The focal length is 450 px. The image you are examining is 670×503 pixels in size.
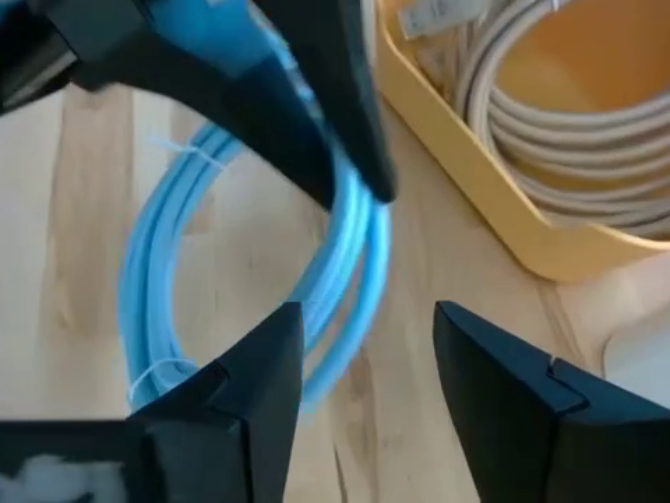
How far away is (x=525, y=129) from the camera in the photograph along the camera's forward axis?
0.221m

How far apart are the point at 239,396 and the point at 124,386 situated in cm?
17.1

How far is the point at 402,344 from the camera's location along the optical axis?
0.224m

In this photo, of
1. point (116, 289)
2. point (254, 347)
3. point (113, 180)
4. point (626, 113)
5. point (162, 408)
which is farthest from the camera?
point (113, 180)

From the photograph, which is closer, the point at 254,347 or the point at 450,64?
the point at 254,347

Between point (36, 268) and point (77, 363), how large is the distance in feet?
0.183

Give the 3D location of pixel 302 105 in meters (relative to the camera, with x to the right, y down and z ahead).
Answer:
(-0.009, -0.042, 0.130)

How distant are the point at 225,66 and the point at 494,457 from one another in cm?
10.4

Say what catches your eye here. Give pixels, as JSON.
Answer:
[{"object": "blue coil", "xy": [359, 252]}]

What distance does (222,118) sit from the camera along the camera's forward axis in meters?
0.119

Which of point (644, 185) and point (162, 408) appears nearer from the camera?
point (162, 408)

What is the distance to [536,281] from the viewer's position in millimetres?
242

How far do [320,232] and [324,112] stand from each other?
133mm

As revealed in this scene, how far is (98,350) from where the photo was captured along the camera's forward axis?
21.3 centimetres

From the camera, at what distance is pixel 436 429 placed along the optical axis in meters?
0.209

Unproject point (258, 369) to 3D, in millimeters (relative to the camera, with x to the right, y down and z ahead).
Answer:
(-12, 19, 72)

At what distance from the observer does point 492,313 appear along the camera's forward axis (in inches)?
9.18

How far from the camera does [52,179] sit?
248 millimetres
